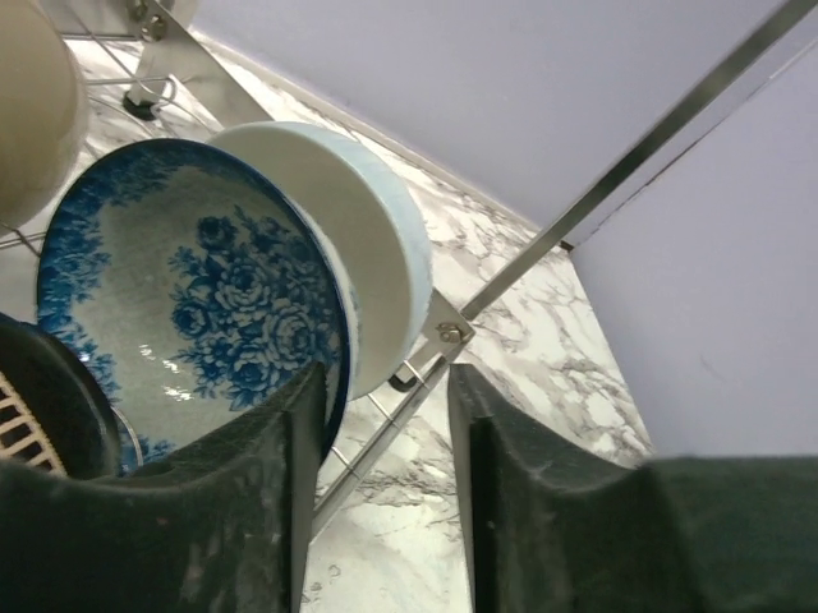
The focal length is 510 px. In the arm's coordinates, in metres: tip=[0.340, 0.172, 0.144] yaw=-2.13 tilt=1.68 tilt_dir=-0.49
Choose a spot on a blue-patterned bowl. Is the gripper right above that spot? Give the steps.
Blue-patterned bowl: pixel (188, 284)
Where the gripper would land: (230, 529)
Error right in the picture ≈ -0.059 m
Error up in the picture ≈ 0.041 m
Picture right, in the arm's axes = (cos(yaw), sin(yaw)) = (cos(-2.13), sin(-2.13)) = (-0.531, -0.848)
Picture up, in the arm's axes = (-sin(yaw), cos(yaw)) = (0.848, -0.531)
Move = error right × picture right + error up × picture up = -0.059 × (-0.531, -0.848) + 0.041 × (0.848, -0.531) = (0.066, 0.028) m
New position = tip + move = (0.340, 0.172) + (0.066, 0.028) = (0.406, 0.200) m
Distance to move = √(0.066² + 0.028²) = 0.072 m
Lined up (within 0.02 m)? 0.072 ≥ 0.02, so no
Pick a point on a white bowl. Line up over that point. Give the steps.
White bowl: pixel (362, 204)
Where the gripper would land: (230, 529)
Error right in the picture ≈ -0.020 m (measured in the arm's xy plane; from this camera angle, the point appears right of the landing spot)
Error up in the picture ≈ 0.056 m
Picture right, in the arm's axes = (cos(yaw), sin(yaw)) = (cos(-2.13), sin(-2.13)) = (-0.531, -0.848)
Picture up, in the arm's axes = (-sin(yaw), cos(yaw)) = (0.848, -0.531)
Move = error right × picture right + error up × picture up = -0.020 × (-0.531, -0.848) + 0.056 × (0.848, -0.531) = (0.058, -0.013) m
New position = tip + move = (0.340, 0.172) + (0.058, -0.013) = (0.398, 0.159) m
Distance to move = √(0.058² + (-0.013)²) = 0.059 m
Lined up before moving (within 0.02 m)? 0.059 ≥ 0.02, so no
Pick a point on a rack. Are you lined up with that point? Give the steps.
Rack: pixel (174, 63)
Where the gripper would land: (230, 529)
Error right in the picture ≈ -0.122 m
Error up in the picture ≈ 0.236 m
Picture right, in the arm's axes = (cos(yaw), sin(yaw)) = (cos(-2.13), sin(-2.13)) = (-0.531, -0.848)
Picture up, in the arm's axes = (-sin(yaw), cos(yaw)) = (0.848, -0.531)
Move = error right × picture right + error up × picture up = -0.122 × (-0.531, -0.848) + 0.236 × (0.848, -0.531) = (0.265, -0.022) m
New position = tip + move = (0.340, 0.172) + (0.265, -0.022) = (0.605, 0.150) m
Distance to move = √(0.265² + (-0.022)²) = 0.266 m
Lined up (within 0.02 m)? 0.266 ≥ 0.02, so no
